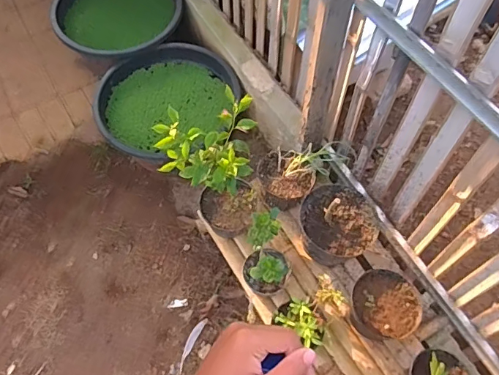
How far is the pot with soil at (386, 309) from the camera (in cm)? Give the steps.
Endpoints: (351, 306), (422, 306)
Actual span ≈ 18.9 cm
Span in pixels = 422 - 351 = 71 px
Focal length ≈ 440 px
Distance = focal length * actual span / span in pixels = 440 * 18.9 / 71 = 117.1 cm
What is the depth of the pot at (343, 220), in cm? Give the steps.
Endpoints: (334, 183), (334, 266)
Actual span ≈ 24.3 cm
Span in pixels = 266 - 183 = 83 px
Distance = focal length * actual span / span in pixels = 440 * 24.3 / 83 = 128.8 cm
